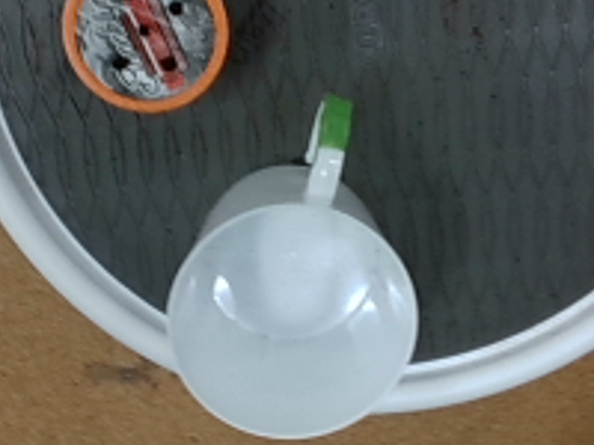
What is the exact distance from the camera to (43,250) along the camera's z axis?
0.331 m

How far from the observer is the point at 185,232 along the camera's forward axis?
342mm

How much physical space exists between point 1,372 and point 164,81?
327 mm

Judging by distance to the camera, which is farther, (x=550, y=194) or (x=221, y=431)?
(x=221, y=431)

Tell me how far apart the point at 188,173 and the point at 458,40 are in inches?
4.32

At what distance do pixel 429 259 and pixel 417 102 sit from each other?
6.1cm

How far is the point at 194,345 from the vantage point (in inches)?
11.13

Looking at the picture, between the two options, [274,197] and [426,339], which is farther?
[426,339]

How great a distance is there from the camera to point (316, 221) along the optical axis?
1.073 ft

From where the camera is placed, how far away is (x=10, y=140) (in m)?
0.329

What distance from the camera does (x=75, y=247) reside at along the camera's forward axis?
1.114 feet

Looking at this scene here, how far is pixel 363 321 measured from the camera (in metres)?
0.319

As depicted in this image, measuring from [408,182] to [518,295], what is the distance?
6.1 centimetres

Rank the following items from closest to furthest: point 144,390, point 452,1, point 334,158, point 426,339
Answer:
point 334,158, point 452,1, point 426,339, point 144,390

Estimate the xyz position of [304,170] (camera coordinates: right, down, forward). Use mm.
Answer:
(3, -19, 325)

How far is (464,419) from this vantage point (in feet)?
1.855

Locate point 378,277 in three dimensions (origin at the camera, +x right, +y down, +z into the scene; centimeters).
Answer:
(2.9, 1.9, 31.9)

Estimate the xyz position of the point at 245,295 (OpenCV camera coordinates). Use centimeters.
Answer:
(-1.9, 2.7, 33.3)

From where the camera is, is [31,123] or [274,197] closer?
[274,197]

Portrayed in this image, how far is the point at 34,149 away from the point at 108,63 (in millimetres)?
65

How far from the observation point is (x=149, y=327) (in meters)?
0.342

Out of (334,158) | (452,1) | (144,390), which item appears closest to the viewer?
(334,158)

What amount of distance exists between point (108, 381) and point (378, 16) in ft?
1.052
